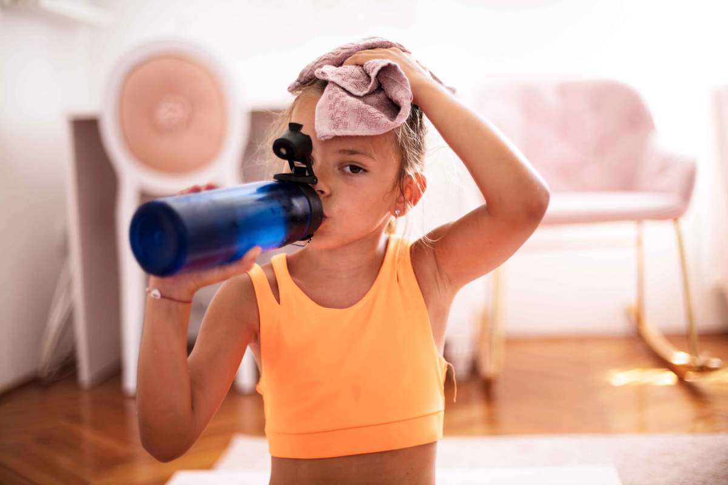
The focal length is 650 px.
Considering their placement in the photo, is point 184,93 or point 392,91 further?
point 184,93

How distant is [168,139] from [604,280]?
57.0 inches

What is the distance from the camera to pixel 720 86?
5.41 feet

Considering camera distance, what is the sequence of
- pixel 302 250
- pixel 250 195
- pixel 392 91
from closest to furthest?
pixel 250 195
pixel 392 91
pixel 302 250

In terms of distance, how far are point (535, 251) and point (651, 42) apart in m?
0.77

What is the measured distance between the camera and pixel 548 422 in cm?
142

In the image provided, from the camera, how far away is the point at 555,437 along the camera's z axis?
1.34 metres

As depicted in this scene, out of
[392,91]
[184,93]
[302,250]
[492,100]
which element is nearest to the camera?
[392,91]

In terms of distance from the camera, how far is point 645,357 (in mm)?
1832

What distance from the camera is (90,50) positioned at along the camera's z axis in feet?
7.48

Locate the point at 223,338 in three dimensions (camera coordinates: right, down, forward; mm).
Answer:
(-152, 104, 703)

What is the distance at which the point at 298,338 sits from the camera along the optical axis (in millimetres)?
729

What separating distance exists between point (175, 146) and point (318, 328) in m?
0.98

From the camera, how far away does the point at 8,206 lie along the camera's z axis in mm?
1760

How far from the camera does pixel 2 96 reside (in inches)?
68.3

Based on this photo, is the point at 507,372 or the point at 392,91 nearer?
the point at 392,91

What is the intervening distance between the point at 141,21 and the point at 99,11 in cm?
14

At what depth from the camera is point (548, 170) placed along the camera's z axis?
1.98 meters

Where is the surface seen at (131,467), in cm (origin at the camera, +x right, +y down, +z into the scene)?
(-46, 44, 127)

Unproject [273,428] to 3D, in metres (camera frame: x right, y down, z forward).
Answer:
(-0.10, 0.21, 0.75)

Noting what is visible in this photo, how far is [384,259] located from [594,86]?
1.45m

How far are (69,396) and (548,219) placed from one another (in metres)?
1.31
